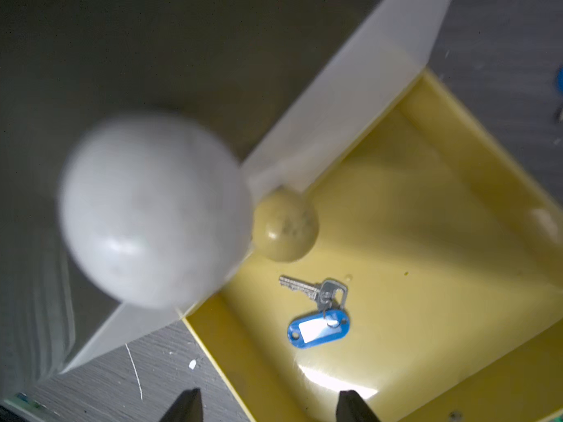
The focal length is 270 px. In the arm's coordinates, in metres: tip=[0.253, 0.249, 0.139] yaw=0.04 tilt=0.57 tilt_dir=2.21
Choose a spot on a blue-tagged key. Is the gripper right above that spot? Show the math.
Blue-tagged key: pixel (319, 328)
Going straight down, the gripper lands at: (332, 317)
Gap right in the picture ≈ -0.009 m
Gap up in the picture ≈ -0.010 m
Picture right, in the arm's axes = (cos(yaw), sin(yaw)) = (cos(0.04), sin(0.04)) = (0.999, 0.040)
Picture up, in the arm's axes = (-sin(yaw), cos(yaw)) = (-0.040, 0.999)
Move = gap right × picture right + gap up × picture up = -0.009 × (0.999, 0.040) + (-0.010) × (-0.040, 0.999) = (-0.009, -0.010) m
Target = tip + move = (0.253, 0.249) + (-0.009, -0.010) = (0.244, 0.239) m
Length of the move = √((-0.009)² + (-0.010)²) = 0.013 m
Lined up (within 0.02 m)? 0.013 < 0.02, so yes
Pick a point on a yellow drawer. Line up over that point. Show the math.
Yellow drawer: pixel (502, 321)
Going straight down, the gripper lands at: (332, 317)
Gap right in the picture ≈ 0.109 m
Gap up in the picture ≈ 0.005 m
Picture right, in the arm's axes = (cos(yaw), sin(yaw)) = (cos(0.04), sin(0.04)) = (0.999, 0.040)
Picture up, in the arm's axes = (-sin(yaw), cos(yaw)) = (-0.040, 0.999)
Move = gap right × picture right + gap up × picture up = 0.109 × (0.999, 0.040) + 0.005 × (-0.040, 0.999) = (0.109, 0.009) m
Target = tip + move = (0.253, 0.249) + (0.109, 0.009) = (0.362, 0.258) m
Length of the move = √(0.109² + 0.009²) = 0.109 m
Already lined up (within 0.02 m)? 0.109 ≥ 0.02, so no
